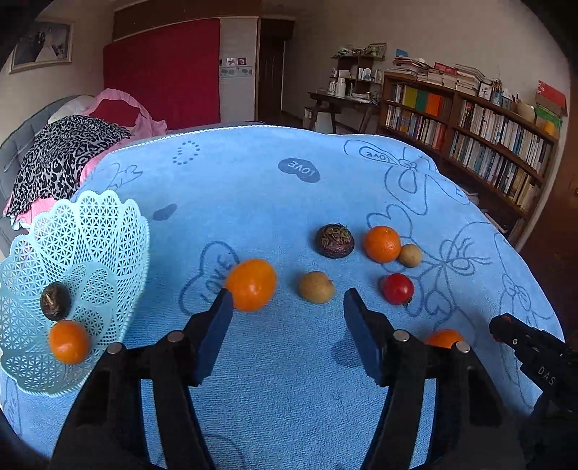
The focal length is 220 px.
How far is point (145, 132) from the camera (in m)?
1.321
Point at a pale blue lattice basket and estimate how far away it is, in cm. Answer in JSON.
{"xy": [99, 260], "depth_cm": 17.5}
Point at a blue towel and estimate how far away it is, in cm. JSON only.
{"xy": [288, 397], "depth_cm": 12.0}
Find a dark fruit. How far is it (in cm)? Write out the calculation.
Position in the image: (334, 240)
Edges: (315, 240), (354, 240)
Size in the image = 354 - 315 = 39 px
Real size ≈ 3.9 cm
Depth = focal length × real size / size in the image = 220 × 3.9 / 39 = 22.0 cm
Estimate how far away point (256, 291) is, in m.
0.155
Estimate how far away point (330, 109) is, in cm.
277.8
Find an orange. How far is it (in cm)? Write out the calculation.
Position in the image: (251, 281)
Edges: (241, 262), (262, 306)
Size in the image = √((262 - 241)² + (306 - 262)²) = 49 px
Real size ≈ 3.6 cm
Depth = focal length × real size / size in the image = 220 × 3.6 / 49 = 16.2 cm
